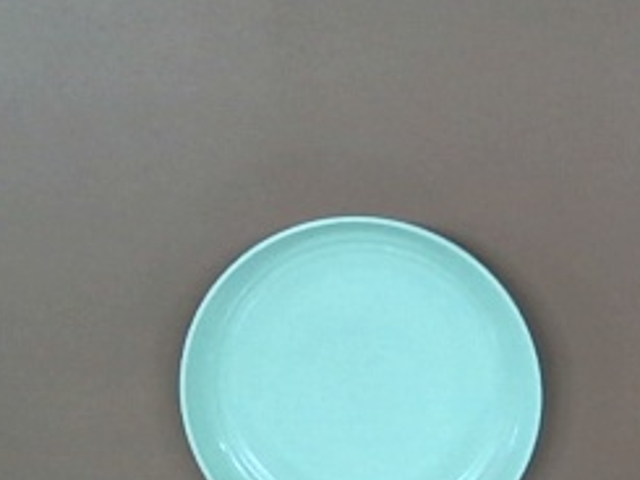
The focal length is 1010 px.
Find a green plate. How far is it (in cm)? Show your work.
Location: (359, 382)
Edge pixels: (181, 391), (542, 391)
Apparent span = 542 - 181 = 361 px
True span ≈ 20.0 cm
Depth = focal length · true span / apparent span = 1010 · 20.0 / 361 = 56.0 cm
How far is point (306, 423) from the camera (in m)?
0.581
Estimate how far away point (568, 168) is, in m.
0.550
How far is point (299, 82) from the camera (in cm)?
54.3
